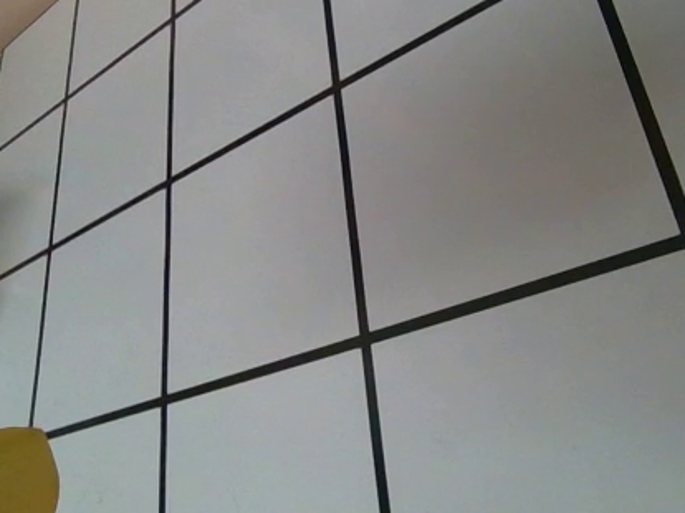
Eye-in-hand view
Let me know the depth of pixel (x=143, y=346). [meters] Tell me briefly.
In camera coordinates, pixel (x=143, y=346) has a depth of 0.280 meters.
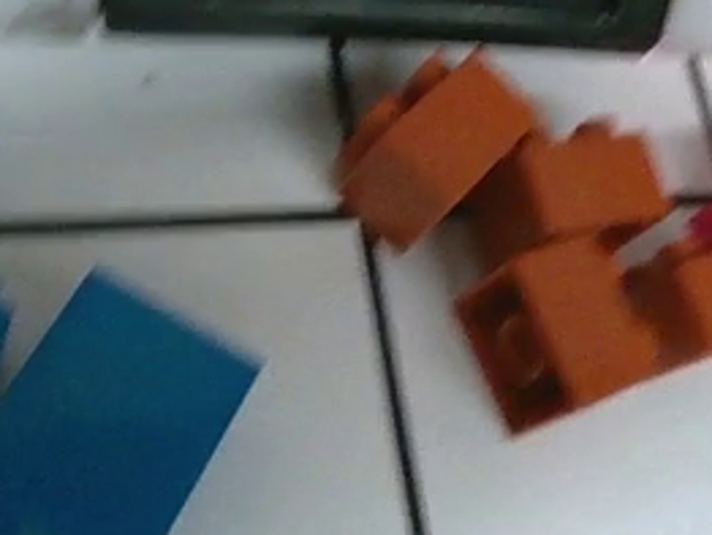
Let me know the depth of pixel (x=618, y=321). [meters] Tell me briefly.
In camera coordinates, pixel (x=618, y=321) has a depth of 0.205 meters.
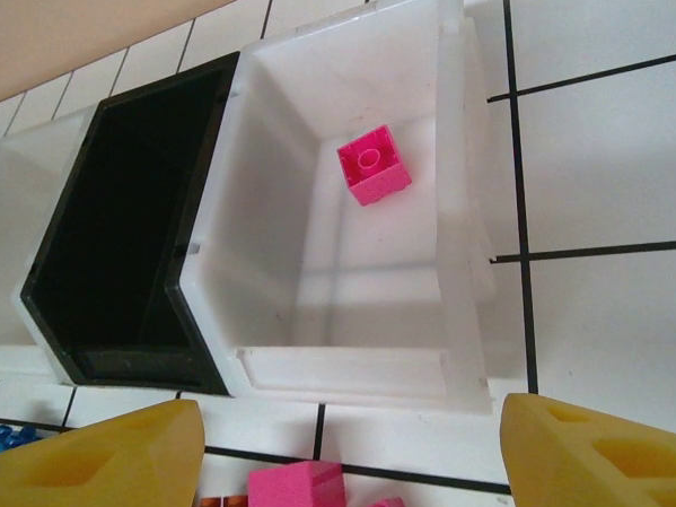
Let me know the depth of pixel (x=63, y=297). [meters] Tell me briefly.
In camera coordinates, pixel (x=63, y=297) has a depth of 0.256 meters.
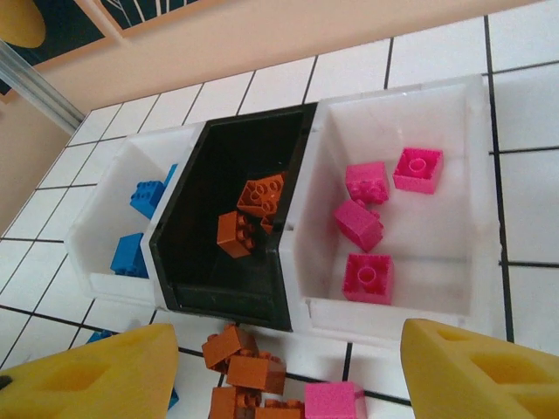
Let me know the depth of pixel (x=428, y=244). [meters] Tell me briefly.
In camera coordinates, pixel (x=428, y=244) has a depth of 0.264 meters.
